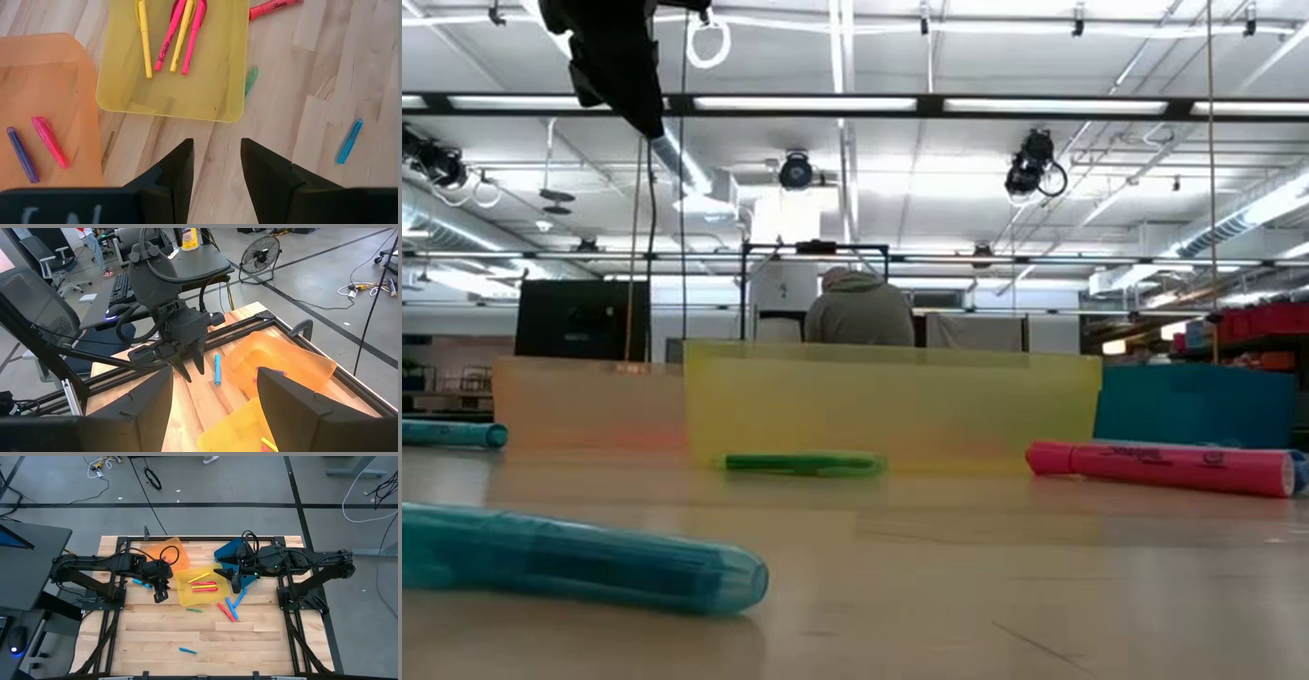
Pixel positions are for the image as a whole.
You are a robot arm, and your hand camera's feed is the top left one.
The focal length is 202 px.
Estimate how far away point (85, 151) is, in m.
0.30
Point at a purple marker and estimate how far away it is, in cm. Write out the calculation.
Position in the image: (22, 156)
Edge pixels: (8, 127), (36, 183)
Span in pixels = sqrt((36 - 8)^2 + (183 - 127)^2) = 63 px
Actual span: about 8.9 cm
Distance from the camera = focal length * actual span / span in pixels = 202 * 8.9 / 63 = 28.5 cm
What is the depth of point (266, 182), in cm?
7.3
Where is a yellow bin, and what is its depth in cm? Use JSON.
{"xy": [187, 93], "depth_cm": 32.4}
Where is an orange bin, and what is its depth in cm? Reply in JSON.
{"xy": [50, 74], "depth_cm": 30.6}
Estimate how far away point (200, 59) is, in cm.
33.3
